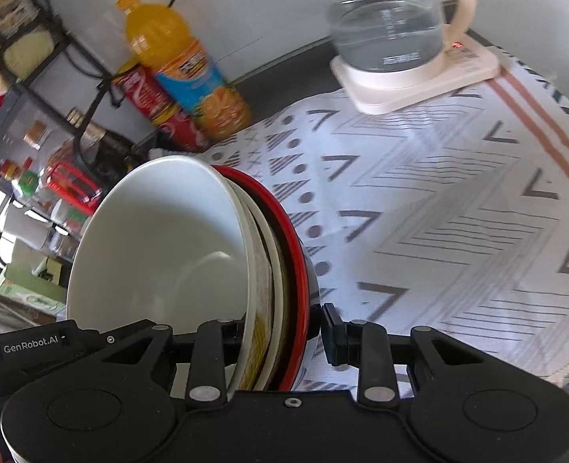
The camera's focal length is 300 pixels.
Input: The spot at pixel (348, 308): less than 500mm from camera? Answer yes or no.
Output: Yes.
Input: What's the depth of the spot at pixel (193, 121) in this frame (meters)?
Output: Approx. 0.438m.
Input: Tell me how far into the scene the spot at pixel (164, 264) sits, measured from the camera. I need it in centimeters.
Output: Approx. 18.1cm.
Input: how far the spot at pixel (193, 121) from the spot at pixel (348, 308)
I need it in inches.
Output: Approx. 14.4in.
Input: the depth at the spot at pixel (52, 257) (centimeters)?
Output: Approx. 44.0cm.
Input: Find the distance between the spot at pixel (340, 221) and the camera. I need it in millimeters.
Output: Approx. 298mm.
